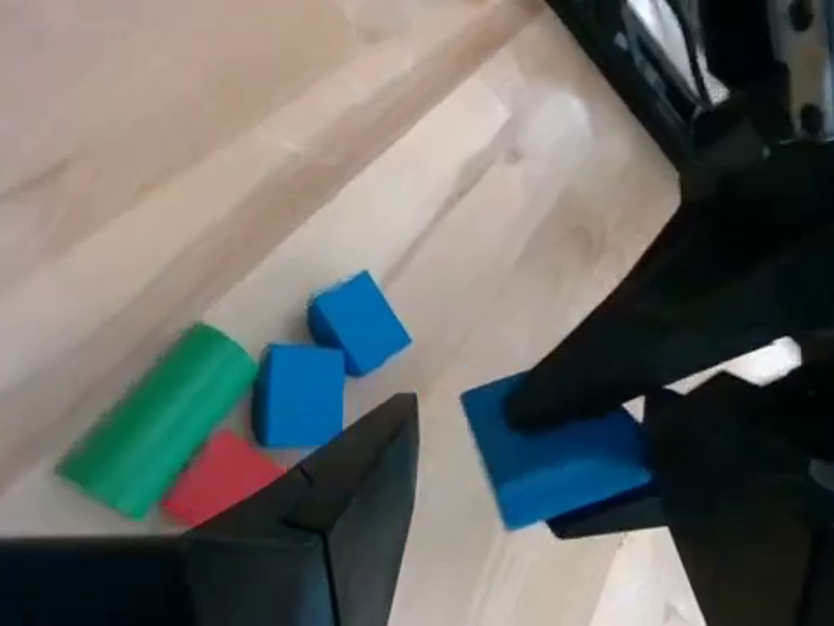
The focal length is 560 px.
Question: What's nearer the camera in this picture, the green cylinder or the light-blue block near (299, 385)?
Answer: The green cylinder

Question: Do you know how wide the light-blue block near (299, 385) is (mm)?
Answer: About 32 mm

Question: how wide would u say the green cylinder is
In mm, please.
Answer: About 27 mm

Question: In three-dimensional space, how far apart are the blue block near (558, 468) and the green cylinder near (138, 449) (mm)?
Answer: About 131 mm

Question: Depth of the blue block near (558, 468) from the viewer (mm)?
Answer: About 107 mm

